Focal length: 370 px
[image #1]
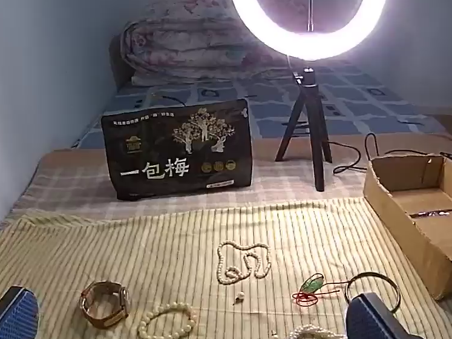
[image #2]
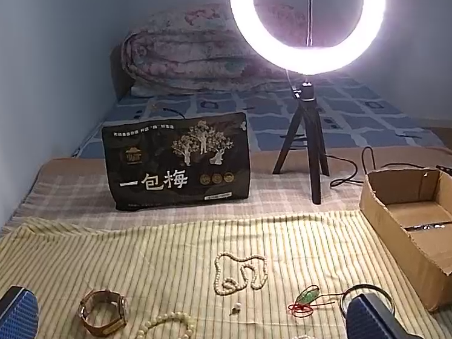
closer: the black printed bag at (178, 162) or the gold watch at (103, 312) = The gold watch.
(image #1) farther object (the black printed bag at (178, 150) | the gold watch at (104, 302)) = The black printed bag.
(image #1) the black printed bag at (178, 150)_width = 14.4 centimeters.
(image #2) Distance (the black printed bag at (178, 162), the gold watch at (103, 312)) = 28.4 centimeters.
